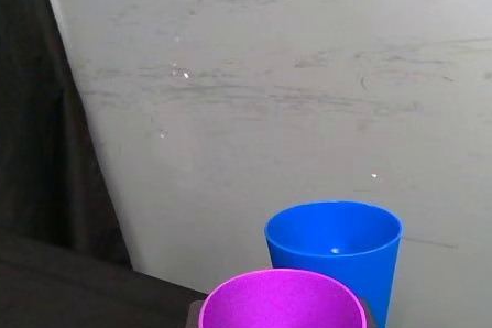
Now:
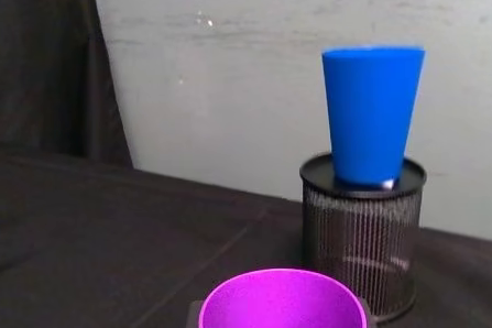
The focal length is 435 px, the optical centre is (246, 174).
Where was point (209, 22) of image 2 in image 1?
[185, 74]
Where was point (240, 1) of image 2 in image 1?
[216, 53]
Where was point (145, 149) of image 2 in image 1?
[131, 204]
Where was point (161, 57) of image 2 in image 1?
[139, 110]
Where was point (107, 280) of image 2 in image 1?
out of view
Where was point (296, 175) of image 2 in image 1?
hidden
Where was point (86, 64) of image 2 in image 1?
[60, 121]
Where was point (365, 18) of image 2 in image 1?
[354, 72]
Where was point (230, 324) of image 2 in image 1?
moved
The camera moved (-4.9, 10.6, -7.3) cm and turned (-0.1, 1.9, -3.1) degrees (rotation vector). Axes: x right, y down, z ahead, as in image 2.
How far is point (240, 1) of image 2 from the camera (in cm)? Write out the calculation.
Same point in image 1: (216, 53)
Lens distortion: small
With the camera's turn undone = (216, 53) rotated by (0.1, -1.9, 3.1) degrees = (208, 50)
Parallax in y = 50 - 1 = 49 px
Pixels from centre = 50 - 174 = -124 px
Depth = (focal length · move down - pixels from centre · move ahead) / parallax = (435 · 10.6 - (-124) · (-7.3)) / 49 = (4611 - 905.2) / 49 = 3705.8 / 49 = 75.6 cm
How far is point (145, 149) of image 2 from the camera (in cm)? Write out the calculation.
Same point in image 1: (131, 204)
Lens distortion: small
With the camera's turn undone = (131, 204) rotated by (0.1, -1.9, 3.1) degrees = (114, 197)
Parallax in y = 197 - 149 = 48 px
Pixels from centre = 197 - 174 = 23 px
Depth = (focal length · move down - pixels from centre · move ahead) / parallax = (435 · 10.6 - 23 · (-7.3)) / 48 = (4611 - (-167.9)) / 48 = 4778.9 / 48 = 99.6 cm
